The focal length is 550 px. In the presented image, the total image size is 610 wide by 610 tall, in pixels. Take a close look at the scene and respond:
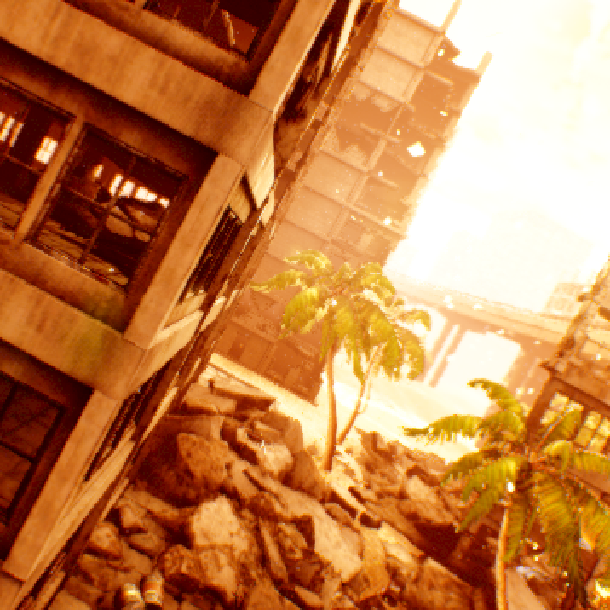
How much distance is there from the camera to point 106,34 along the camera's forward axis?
5.73 m

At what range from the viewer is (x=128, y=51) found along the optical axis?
576 centimetres

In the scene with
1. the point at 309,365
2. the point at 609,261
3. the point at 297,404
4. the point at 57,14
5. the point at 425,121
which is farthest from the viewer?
the point at 425,121

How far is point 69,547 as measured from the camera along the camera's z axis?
10931mm

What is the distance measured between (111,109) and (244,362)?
3949 centimetres

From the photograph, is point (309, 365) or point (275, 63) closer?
point (275, 63)

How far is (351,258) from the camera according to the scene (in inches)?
1754

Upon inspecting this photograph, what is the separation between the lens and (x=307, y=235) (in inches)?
1742

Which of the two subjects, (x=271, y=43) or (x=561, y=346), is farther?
(x=561, y=346)

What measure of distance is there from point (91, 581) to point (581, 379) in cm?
1875

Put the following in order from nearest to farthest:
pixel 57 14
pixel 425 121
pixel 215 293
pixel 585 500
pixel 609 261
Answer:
pixel 57 14 → pixel 215 293 → pixel 585 500 → pixel 609 261 → pixel 425 121

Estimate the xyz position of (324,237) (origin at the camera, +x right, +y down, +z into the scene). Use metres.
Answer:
(1.37, -5.51, 43.95)

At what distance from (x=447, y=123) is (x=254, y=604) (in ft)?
148

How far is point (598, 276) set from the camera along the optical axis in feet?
73.6

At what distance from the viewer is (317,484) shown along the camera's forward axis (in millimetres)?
21304

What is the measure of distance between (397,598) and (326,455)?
9.02 m

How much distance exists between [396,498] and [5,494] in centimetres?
2413

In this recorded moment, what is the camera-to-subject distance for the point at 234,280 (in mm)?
15877

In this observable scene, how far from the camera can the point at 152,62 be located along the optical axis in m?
5.78

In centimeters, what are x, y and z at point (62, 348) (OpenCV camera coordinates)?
(-277, 48, 596)

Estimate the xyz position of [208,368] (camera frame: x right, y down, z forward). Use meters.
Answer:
(-6.38, 4.05, 35.07)

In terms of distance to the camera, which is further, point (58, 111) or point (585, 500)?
point (585, 500)

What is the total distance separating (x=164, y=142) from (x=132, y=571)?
35.9 feet
